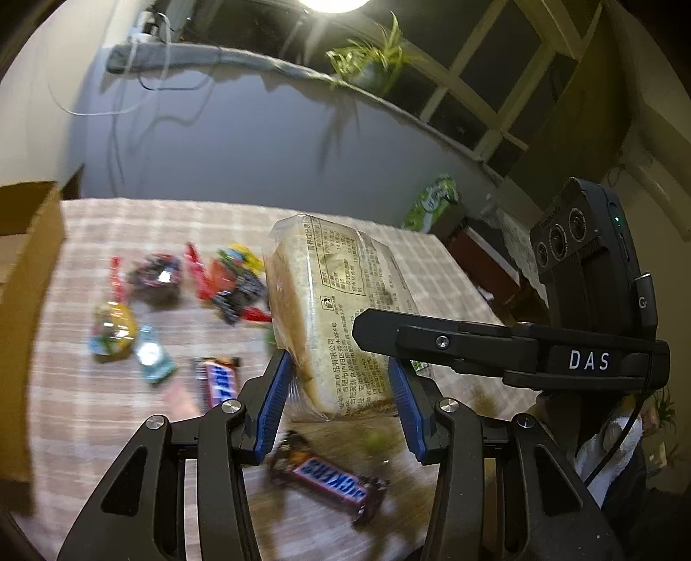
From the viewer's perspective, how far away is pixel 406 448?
0.598 feet

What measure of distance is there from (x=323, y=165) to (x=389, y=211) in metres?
0.32

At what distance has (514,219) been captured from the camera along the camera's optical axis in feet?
3.42

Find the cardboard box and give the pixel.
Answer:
(25,301)

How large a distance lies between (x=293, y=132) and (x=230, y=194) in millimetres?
245

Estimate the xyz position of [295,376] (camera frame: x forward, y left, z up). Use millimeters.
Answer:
(115, 21, -41)

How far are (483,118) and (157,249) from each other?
6.837ft

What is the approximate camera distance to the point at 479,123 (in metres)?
1.46

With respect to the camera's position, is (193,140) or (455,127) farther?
(455,127)

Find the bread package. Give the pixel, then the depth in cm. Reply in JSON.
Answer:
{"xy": [341, 319], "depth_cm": 12.3}

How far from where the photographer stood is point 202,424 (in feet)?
0.21

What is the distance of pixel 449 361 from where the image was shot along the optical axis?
83 mm

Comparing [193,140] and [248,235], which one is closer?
[248,235]

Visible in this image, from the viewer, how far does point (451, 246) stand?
945 millimetres

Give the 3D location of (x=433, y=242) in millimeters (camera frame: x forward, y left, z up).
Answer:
(483, -178, 85)

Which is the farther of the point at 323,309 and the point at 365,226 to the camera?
the point at 365,226

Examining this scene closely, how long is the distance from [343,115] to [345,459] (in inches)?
28.68

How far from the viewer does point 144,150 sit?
1.508ft

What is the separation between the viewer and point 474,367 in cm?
7.7
